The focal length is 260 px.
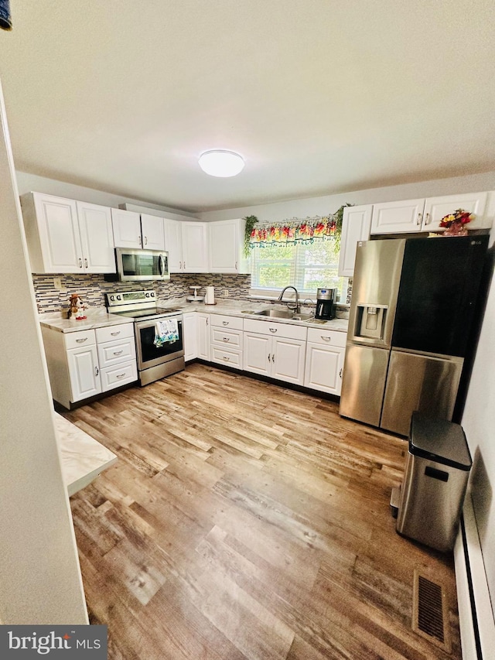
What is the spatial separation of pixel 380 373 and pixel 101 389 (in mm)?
2941

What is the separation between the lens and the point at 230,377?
3.65m

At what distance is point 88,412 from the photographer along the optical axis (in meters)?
2.69

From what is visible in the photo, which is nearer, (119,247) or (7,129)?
(7,129)

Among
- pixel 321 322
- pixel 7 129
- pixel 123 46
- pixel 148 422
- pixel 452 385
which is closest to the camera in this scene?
pixel 7 129

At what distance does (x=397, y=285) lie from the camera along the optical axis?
220 cm

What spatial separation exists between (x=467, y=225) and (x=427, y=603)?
8.42ft

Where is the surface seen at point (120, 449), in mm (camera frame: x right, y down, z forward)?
(-1062, 1001, 2137)

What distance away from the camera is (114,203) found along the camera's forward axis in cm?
338

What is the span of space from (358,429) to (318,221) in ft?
8.17

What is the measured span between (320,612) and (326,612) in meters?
0.03

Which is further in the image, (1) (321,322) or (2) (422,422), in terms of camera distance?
(1) (321,322)

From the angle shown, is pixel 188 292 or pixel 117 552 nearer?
pixel 117 552

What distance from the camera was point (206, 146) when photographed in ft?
6.39

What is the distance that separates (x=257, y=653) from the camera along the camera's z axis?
3.37ft

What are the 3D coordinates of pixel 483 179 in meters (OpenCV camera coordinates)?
(2.18, -1.38, 2.36)

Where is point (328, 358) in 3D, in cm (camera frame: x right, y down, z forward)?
(91, 32, 288)

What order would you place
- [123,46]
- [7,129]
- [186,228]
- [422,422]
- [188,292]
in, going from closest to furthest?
[7,129] → [123,46] → [422,422] → [186,228] → [188,292]

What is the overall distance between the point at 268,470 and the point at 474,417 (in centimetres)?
149

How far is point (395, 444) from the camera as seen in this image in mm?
2291

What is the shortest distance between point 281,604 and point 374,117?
2.64 m

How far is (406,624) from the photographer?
3.67ft

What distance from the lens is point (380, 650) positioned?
1043mm
